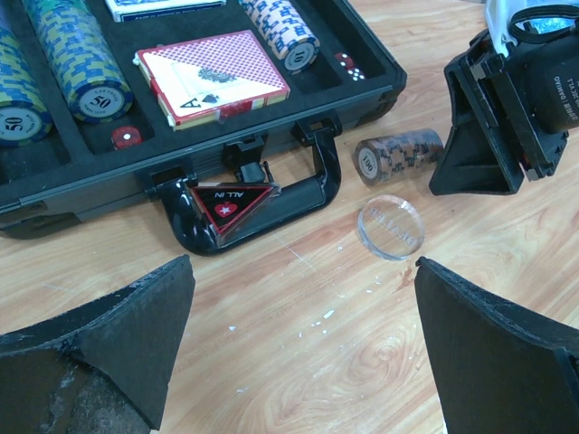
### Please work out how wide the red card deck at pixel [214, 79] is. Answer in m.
0.091 meters

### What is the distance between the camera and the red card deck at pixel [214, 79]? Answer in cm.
27.6 centimeters

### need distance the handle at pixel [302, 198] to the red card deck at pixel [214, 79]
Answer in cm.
10.6 centimeters

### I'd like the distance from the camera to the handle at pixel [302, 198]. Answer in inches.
11.7 inches

